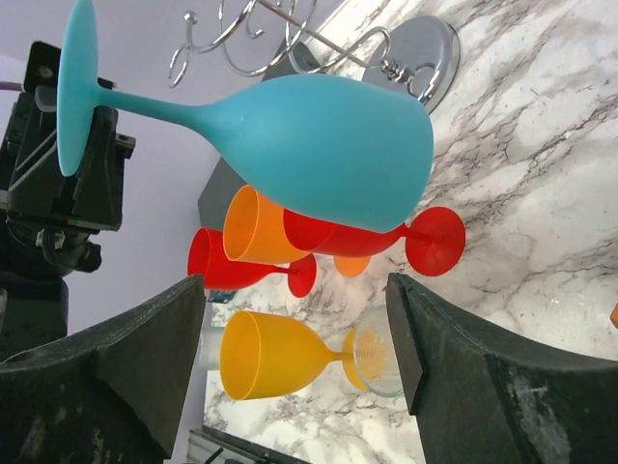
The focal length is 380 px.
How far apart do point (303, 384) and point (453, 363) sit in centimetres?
30.8

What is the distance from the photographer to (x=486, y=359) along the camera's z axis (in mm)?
68

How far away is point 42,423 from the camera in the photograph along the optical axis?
0.061 meters

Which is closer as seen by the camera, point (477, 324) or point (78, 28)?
point (477, 324)

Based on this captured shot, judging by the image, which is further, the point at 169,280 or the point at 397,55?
the point at 169,280

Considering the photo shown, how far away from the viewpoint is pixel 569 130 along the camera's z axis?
1.040ft

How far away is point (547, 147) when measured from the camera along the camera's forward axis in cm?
32.9

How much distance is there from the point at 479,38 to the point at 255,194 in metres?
0.299

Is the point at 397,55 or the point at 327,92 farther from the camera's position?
the point at 397,55

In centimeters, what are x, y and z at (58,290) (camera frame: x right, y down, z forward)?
(-21.1, 4.6, 31.1)

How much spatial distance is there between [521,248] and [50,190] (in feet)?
1.158

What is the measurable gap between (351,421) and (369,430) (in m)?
0.030

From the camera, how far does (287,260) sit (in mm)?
426

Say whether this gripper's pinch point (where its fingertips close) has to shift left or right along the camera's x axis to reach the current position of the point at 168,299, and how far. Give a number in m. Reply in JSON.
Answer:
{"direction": "left", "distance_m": 0.038}

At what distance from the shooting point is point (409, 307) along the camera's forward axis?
0.122 metres

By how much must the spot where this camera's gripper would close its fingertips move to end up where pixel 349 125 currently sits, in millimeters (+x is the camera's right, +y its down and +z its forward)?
(23, -72, 31)

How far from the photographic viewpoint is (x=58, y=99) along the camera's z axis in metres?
0.137

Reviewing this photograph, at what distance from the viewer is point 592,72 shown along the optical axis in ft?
1.020

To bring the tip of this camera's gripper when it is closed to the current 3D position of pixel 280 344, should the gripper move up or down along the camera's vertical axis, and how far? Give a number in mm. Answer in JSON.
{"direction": "down", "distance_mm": 80}

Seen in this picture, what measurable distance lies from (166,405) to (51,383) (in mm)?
53

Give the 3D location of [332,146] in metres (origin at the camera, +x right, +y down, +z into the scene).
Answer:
(0.010, -0.042, 0.179)

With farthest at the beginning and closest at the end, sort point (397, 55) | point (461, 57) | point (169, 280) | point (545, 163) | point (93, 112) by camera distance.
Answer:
1. point (169, 280)
2. point (397, 55)
3. point (461, 57)
4. point (545, 163)
5. point (93, 112)

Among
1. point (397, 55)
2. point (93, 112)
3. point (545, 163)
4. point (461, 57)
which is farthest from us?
point (397, 55)

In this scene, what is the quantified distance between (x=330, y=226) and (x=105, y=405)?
0.223 m

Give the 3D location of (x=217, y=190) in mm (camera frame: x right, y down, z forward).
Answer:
(-207, -96, 831)

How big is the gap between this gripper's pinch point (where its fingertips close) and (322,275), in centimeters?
40.4

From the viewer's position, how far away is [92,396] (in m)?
0.073
